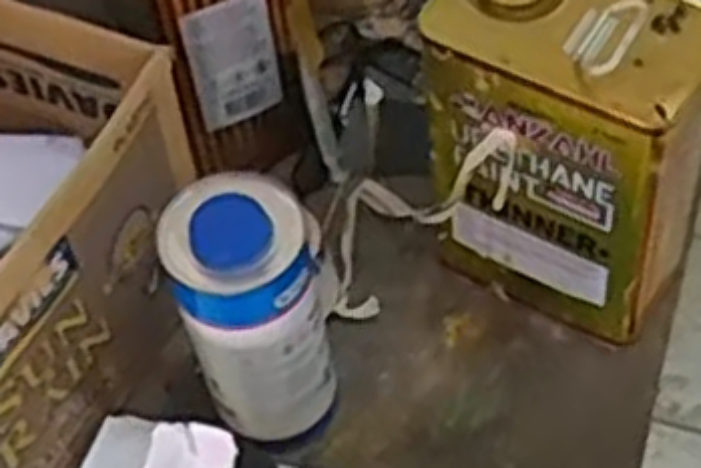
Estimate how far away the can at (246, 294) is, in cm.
78.7
